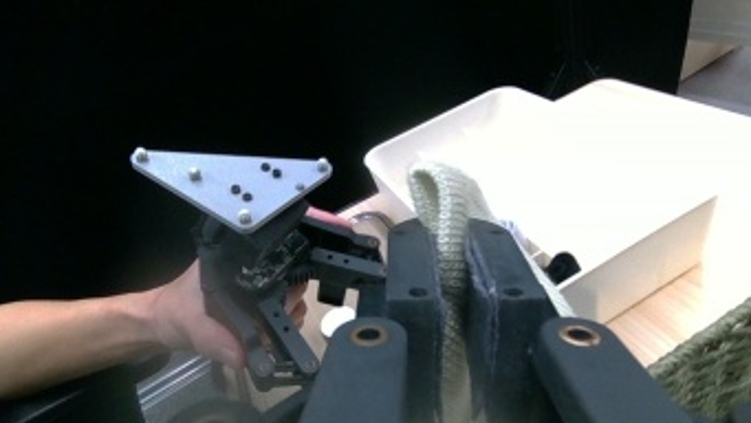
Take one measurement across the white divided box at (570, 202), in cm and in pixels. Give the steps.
Real size: about 30.7 cm
Opposite edges: (421, 126), (693, 265)
Size in pixels = sqrt((693 - 421)^2 + (265 - 126)^2) = 305 px
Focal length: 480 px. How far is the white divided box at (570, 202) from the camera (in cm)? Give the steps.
Distance = focal length * real size / size in pixels = 480 * 30.7 / 305 = 48.3 cm
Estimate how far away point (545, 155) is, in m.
0.520
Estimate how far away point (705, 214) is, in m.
0.342
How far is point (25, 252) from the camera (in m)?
1.103
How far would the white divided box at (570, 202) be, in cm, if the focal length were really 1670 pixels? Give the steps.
Distance = focal length * real size / size in pixels = 1670 * 30.7 / 305 = 168.1 cm
